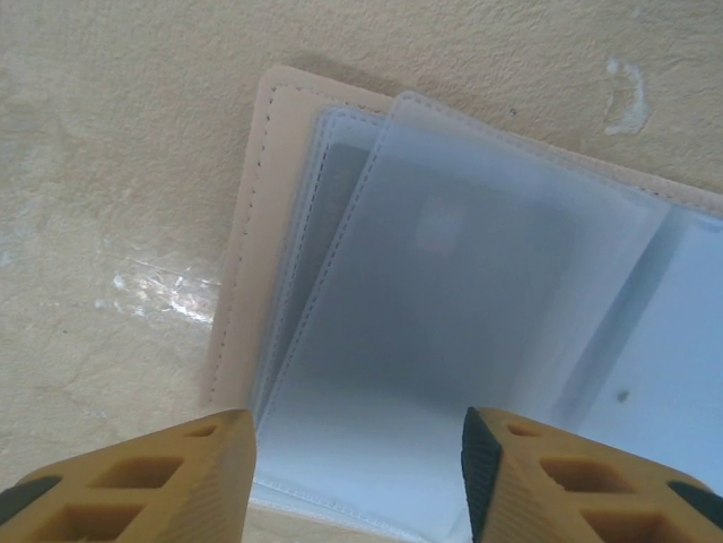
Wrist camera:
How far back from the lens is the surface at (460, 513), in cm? 11.4 centimeters
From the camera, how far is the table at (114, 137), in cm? 9.6 centimeters
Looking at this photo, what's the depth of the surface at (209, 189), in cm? 9.9 centimeters
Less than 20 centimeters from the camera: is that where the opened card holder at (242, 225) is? Yes
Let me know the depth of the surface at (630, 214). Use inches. 3.7 inches
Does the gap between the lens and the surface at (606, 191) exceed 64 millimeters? Yes
